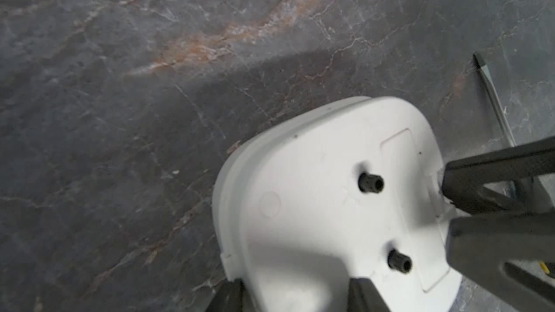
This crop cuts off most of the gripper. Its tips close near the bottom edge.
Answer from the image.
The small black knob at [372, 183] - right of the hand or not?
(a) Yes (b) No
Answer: (a) Yes
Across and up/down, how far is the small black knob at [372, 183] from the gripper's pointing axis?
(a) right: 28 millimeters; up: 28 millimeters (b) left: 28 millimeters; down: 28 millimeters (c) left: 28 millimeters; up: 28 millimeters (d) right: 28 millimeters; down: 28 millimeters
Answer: (a) right: 28 millimeters; up: 28 millimeters
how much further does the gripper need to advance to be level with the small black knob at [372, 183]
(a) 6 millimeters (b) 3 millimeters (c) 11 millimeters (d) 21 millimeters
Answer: (d) 21 millimeters
